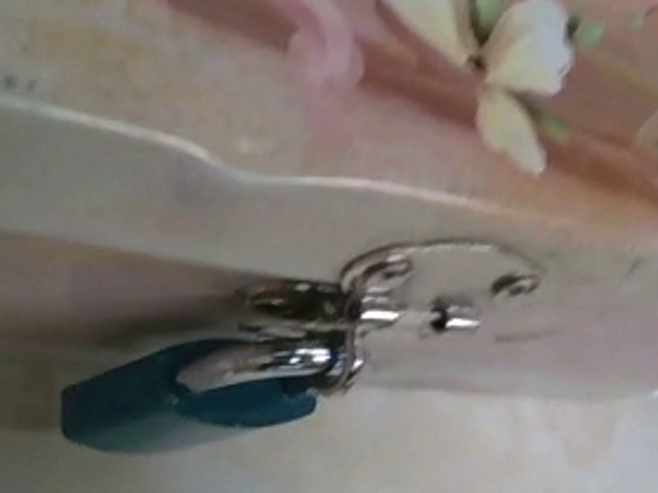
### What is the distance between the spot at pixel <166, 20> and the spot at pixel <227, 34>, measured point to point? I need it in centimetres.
Around 0.5 centimetres.

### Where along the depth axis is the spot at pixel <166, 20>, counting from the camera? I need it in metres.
Depth: 0.069 metres.

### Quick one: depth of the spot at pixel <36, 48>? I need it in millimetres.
Maybe 63 millimetres.

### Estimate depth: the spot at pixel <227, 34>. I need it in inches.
It's about 2.8 inches away.

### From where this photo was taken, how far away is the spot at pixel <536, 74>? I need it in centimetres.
9.3 centimetres, roughly.

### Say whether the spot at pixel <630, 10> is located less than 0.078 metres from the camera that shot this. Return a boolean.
false

